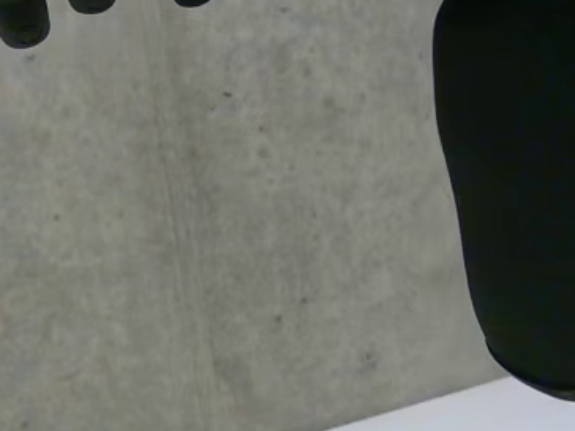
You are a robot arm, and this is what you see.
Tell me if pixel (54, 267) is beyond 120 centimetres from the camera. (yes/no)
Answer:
no
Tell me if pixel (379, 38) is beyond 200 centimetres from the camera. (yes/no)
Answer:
no
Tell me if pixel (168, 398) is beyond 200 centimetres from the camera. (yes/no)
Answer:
no
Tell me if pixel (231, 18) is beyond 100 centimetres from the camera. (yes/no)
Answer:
no
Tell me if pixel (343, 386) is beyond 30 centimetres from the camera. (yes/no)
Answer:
yes
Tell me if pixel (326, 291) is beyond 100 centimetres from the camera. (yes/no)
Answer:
no
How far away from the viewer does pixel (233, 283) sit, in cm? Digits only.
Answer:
73
